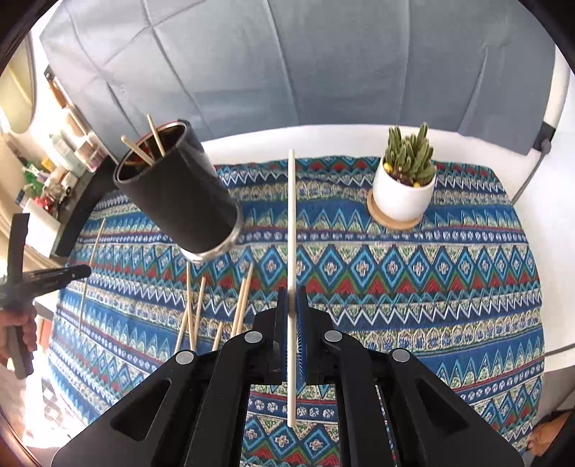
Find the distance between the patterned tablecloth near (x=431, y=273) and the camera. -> Approximately 8.9 inches.
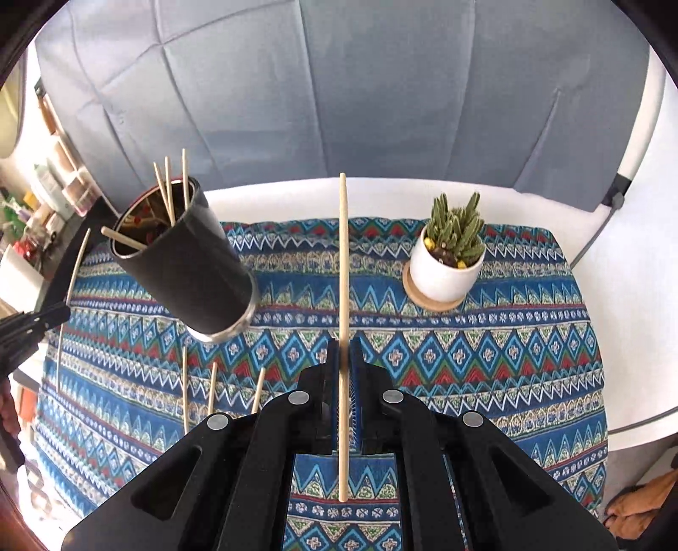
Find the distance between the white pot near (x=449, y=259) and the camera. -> Approximately 9.6 inches.
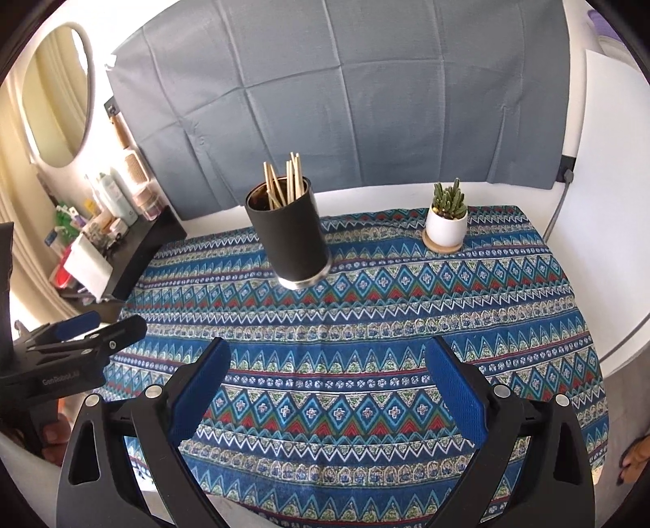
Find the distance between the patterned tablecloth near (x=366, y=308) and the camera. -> Approximately 15.2 inches.
